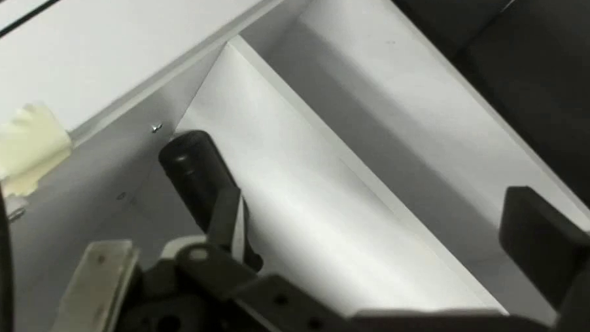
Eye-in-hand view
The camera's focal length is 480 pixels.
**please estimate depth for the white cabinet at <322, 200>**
roughly 27.8 centimeters

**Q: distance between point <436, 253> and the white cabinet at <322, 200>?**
roughly 6.9 centimeters

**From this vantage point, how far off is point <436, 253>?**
roughly 25.1 centimeters

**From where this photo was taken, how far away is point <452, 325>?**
roughly 9.3 centimeters

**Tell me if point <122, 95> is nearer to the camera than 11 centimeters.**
no

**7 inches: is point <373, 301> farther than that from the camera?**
yes

